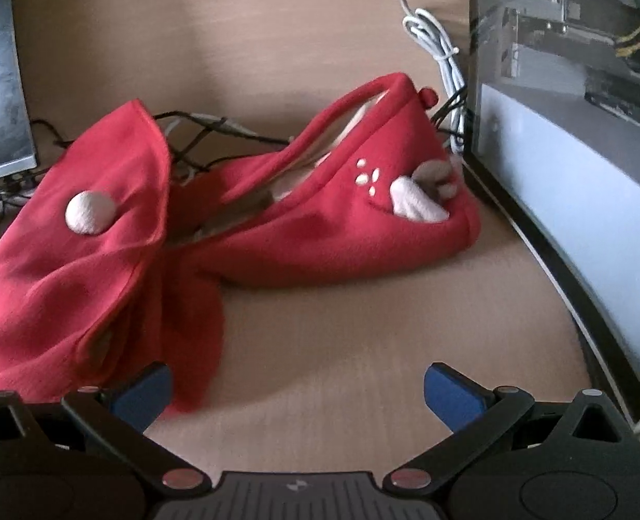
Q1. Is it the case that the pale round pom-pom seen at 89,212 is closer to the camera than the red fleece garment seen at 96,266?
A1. no

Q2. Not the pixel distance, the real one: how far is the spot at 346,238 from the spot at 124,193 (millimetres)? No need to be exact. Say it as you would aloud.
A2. two hundred sixteen millimetres

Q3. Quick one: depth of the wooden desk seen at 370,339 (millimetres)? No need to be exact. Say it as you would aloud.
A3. two hundred seventy-eight millimetres

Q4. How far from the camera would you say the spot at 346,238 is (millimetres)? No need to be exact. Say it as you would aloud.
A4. three hundred sixteen millimetres

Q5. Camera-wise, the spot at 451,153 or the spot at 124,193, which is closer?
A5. the spot at 124,193

